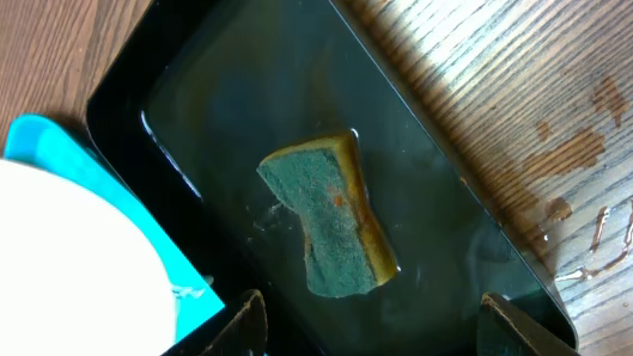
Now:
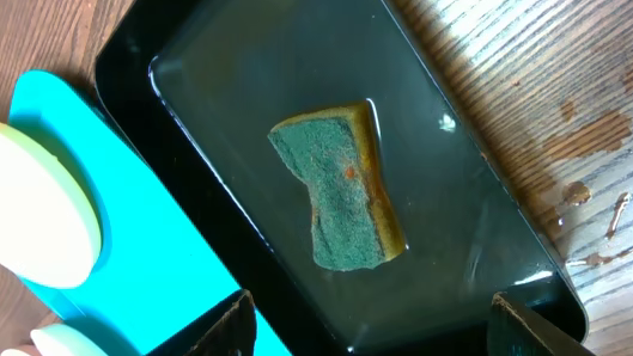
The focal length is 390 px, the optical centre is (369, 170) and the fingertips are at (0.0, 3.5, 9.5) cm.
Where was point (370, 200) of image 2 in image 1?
[359, 226]
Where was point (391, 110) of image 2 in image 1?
[374, 139]
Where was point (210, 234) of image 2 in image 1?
[205, 269]
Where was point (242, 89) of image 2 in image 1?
[230, 124]
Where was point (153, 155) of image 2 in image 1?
[147, 194]
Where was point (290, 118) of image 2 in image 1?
[277, 151]
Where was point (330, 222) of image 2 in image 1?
[322, 250]
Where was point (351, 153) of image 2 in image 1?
[338, 182]
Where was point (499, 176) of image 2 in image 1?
[480, 198]
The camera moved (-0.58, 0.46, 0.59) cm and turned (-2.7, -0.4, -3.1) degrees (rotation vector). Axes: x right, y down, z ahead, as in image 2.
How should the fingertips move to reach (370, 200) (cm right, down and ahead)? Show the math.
In image 1: (359, 226)
Lens distortion: small, but the parallax is too slight for a reliable depth
Depth by eye: about 21.9 cm
Right of the camera = (x - centre x) * depth / focal length = (370 - 369) * 21.9 / 390 = 0.1 cm
Down from the camera = (y - centre y) * depth / focal length = (200 - 170) * 21.9 / 390 = 1.7 cm
From the fingertips = (right, down, depth) - fingertips = (0.1, 1.7, 21.9) - (0.0, 3.5, 9.5) = (0.1, -1.8, 12.4) cm
Between the fingers? no
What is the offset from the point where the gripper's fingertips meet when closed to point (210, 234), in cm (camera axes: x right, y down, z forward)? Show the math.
In image 1: (205, 269)
Lens distortion: small
With the camera's turn undone = (205, 269) rotated by (2.7, 0.4, 3.1) degrees = (205, 241)
Parallax in y = 241 - 234 = 7 px, too small to triangulate
Depth by eye: about 25.8 cm
Right of the camera: about -10.7 cm
Down from the camera: about 4.3 cm
From the fingertips = (right, down, depth) - fingertips = (-10.7, 4.3, 25.8) - (0.0, 3.5, 9.5) = (-10.7, 0.8, 16.3) cm
Between the fingers? no
